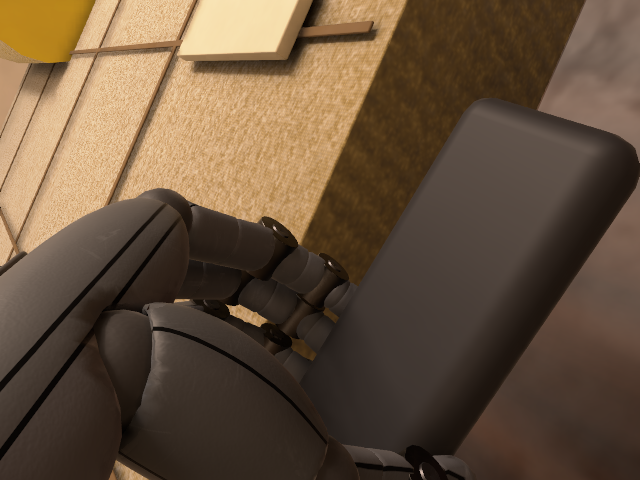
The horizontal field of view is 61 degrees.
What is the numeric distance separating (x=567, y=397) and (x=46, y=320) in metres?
0.184

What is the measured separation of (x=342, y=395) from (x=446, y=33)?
1.237 feet

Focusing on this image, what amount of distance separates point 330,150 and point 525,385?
0.850 ft

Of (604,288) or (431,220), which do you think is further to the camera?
(604,288)

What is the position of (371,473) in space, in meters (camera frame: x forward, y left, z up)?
(0.100, -0.009, -0.043)

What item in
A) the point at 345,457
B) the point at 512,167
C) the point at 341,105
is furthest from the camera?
the point at 341,105

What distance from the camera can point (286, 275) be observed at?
6.06 inches

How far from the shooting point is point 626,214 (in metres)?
0.203

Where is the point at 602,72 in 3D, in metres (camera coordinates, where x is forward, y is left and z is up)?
(0.228, -0.118, 0.070)

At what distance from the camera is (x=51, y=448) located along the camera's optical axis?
0.061 metres

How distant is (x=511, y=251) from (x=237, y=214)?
400 millimetres

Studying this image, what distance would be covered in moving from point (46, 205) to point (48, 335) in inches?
44.88

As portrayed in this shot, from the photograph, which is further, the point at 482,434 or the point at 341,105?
the point at 341,105

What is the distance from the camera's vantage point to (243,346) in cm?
8.4

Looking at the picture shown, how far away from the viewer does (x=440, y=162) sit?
0.146 meters

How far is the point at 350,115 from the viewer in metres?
0.420

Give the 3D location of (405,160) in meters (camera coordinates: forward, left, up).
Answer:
(0.454, -0.071, 0.066)

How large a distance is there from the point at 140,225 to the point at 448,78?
406 mm

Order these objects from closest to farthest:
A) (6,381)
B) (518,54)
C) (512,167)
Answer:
(6,381), (512,167), (518,54)

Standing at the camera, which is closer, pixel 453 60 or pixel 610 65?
pixel 610 65

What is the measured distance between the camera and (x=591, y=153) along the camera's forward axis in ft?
0.378

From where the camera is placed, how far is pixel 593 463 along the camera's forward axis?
18.5 centimetres

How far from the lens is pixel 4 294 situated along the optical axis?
7.5 cm
